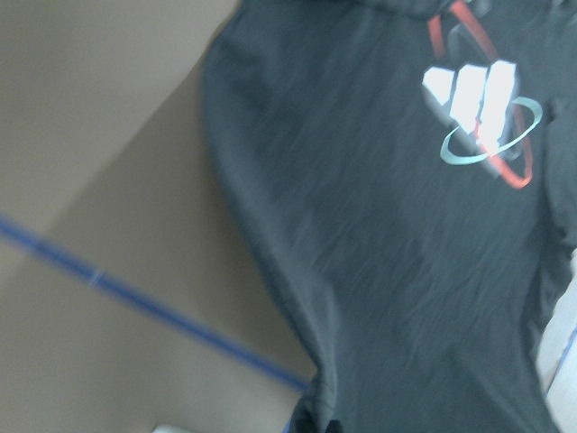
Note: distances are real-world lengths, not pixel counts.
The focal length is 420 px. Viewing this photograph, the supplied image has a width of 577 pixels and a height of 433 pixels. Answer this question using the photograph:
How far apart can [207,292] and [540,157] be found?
1.436 ft

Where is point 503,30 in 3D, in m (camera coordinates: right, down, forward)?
(0.248, -0.218, 0.482)

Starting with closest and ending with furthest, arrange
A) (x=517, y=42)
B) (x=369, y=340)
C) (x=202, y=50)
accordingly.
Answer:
(x=202, y=50), (x=369, y=340), (x=517, y=42)

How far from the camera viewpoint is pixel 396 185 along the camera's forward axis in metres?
0.395

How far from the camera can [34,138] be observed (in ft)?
0.912

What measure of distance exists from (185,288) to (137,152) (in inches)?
4.27

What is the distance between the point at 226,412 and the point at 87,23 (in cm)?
31.1

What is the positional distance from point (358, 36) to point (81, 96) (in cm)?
23.6

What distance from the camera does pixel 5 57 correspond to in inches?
10.57

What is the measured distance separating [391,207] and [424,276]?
0.262 ft

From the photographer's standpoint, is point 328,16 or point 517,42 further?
point 517,42

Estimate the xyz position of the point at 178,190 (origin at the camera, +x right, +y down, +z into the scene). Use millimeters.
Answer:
(-84, -21, 321)

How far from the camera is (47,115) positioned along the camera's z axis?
0.281 metres

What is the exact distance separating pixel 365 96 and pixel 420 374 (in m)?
0.268

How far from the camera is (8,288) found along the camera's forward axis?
0.899 feet

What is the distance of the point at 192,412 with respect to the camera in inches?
12.90

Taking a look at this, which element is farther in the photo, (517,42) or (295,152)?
(517,42)

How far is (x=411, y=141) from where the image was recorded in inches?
15.91

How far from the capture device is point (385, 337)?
0.392 metres

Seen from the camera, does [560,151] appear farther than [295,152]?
Yes

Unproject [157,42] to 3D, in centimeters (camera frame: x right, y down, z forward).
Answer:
(-9.8, -13.1, 31.1)

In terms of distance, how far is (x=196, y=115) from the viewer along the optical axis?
12.71 inches

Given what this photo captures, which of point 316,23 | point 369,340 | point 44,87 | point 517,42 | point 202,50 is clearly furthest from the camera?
point 517,42
